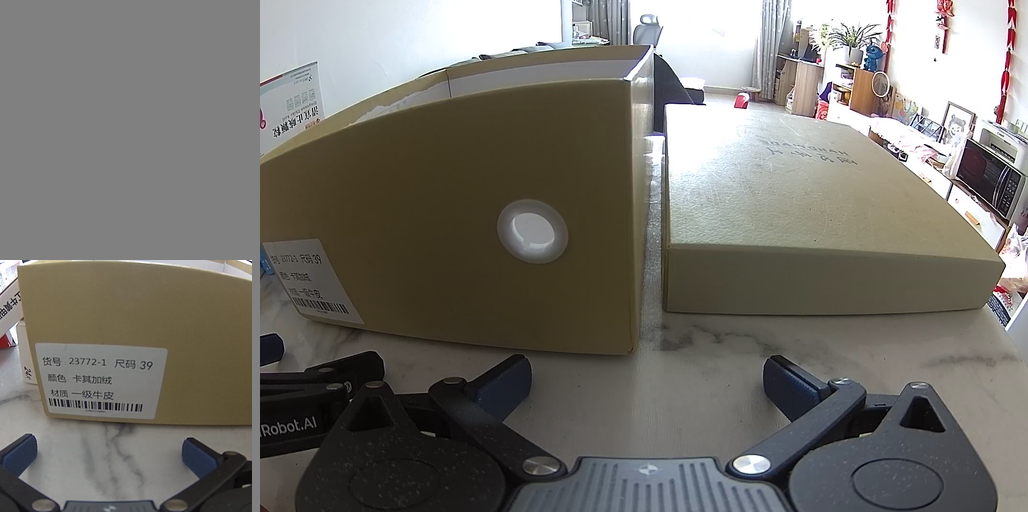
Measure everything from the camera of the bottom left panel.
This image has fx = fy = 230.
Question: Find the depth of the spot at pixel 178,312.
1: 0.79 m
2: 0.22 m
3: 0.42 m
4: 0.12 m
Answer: 4: 0.12 m

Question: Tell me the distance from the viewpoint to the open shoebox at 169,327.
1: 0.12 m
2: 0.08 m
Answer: 1: 0.12 m

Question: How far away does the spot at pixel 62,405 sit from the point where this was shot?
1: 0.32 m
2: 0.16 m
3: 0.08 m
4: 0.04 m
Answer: 2: 0.16 m

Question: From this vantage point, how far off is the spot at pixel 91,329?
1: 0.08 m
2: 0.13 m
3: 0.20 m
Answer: 2: 0.13 m

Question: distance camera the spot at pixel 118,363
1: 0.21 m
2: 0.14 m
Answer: 2: 0.14 m

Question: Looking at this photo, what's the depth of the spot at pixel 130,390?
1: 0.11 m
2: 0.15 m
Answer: 2: 0.15 m

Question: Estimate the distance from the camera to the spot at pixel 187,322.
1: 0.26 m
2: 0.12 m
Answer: 2: 0.12 m

